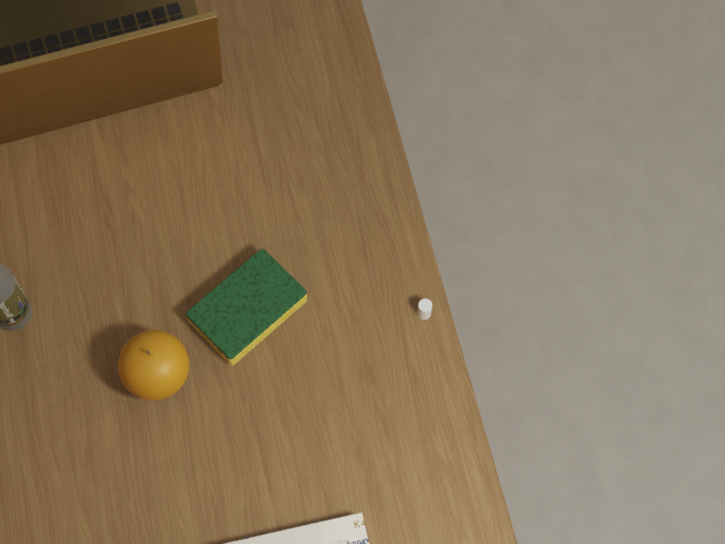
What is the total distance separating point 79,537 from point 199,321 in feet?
0.84

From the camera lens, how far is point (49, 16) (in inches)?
59.90

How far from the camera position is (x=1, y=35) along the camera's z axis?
1509 mm

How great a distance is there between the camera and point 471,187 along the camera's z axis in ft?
7.34

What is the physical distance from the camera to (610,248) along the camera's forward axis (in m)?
2.19

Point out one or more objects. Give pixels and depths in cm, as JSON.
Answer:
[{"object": "cap", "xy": [424, 309], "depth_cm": 136.2}]

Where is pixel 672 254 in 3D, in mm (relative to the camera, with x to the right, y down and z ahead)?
(547, -31, 2191)

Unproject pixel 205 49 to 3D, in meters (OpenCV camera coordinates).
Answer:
(-0.175, -0.247, 1.382)

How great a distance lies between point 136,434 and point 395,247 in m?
0.36

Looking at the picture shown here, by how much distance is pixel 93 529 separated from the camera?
128.4 centimetres

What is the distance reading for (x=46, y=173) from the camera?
4.752 feet

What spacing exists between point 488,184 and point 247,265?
945 millimetres

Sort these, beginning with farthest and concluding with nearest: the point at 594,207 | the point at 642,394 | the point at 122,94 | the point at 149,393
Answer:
the point at 594,207 > the point at 642,394 > the point at 122,94 > the point at 149,393

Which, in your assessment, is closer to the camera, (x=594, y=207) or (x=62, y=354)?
(x=62, y=354)

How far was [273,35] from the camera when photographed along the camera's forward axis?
1530 millimetres

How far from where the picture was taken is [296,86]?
4.927 ft

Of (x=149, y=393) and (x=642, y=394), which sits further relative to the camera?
(x=642, y=394)

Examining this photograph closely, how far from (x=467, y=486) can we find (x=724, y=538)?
0.85 metres
